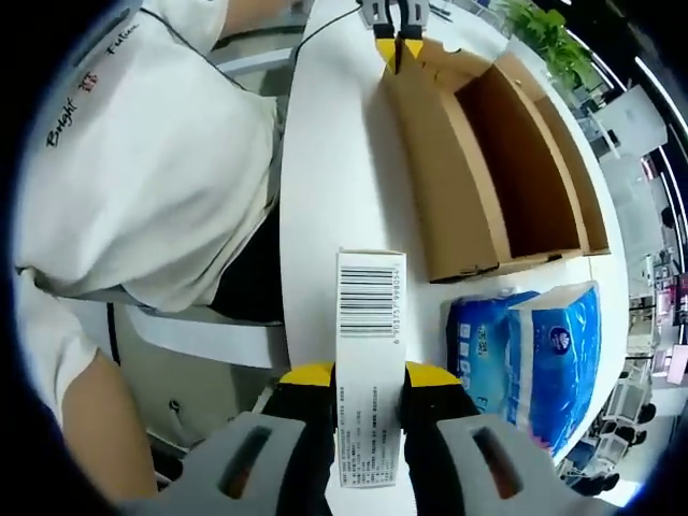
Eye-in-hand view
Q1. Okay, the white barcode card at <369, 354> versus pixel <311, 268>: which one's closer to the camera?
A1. The white barcode card at <369, 354> is nearer the lens.

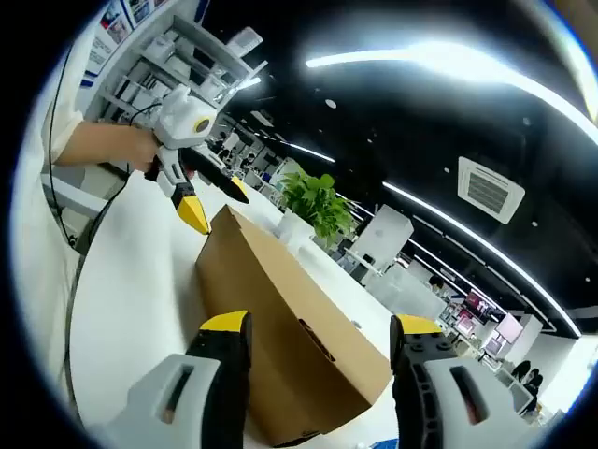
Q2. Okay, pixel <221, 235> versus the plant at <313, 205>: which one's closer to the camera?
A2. Pixel <221, 235> is nearer the lens.

